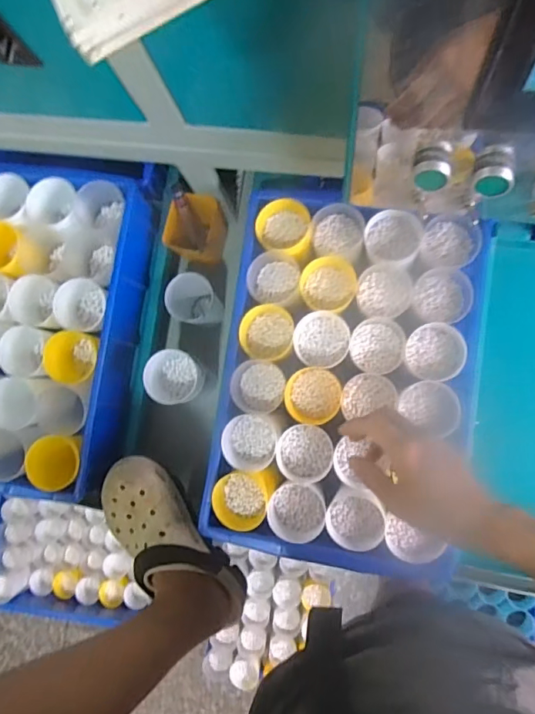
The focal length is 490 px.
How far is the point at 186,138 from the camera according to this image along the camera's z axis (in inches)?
22.38

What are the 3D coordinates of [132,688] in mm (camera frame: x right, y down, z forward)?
(-120, 295, 433)

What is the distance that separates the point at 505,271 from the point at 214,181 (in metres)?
0.38

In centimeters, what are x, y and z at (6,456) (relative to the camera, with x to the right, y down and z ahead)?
(-30.8, 11.8, 57.5)

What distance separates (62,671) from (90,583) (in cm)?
86.9

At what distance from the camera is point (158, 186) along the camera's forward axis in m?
0.67

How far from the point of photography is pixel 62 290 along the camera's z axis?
59.1 cm

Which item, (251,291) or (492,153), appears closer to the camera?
(492,153)

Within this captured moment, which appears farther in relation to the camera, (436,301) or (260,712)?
(436,301)

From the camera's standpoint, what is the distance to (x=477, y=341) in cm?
59.9

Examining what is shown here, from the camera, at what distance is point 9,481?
56.4 cm

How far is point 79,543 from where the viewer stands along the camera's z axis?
1179 millimetres

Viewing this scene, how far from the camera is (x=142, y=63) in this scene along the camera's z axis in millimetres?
531

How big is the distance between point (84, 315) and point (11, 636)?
3.496 ft

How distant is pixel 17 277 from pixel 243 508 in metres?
0.39

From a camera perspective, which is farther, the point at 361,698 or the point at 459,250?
the point at 459,250

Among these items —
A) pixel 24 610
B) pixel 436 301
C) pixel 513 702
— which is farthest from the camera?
pixel 24 610

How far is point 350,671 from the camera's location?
373 millimetres

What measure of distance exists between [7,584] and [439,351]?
3.668ft

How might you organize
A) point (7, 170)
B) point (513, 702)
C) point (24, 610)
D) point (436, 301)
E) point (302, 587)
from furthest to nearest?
point (24, 610)
point (302, 587)
point (7, 170)
point (436, 301)
point (513, 702)

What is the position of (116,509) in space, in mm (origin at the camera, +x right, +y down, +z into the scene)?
(-178, 179, 575)

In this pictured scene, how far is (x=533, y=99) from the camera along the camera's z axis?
0.29 m

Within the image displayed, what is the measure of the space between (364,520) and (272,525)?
0.10 m
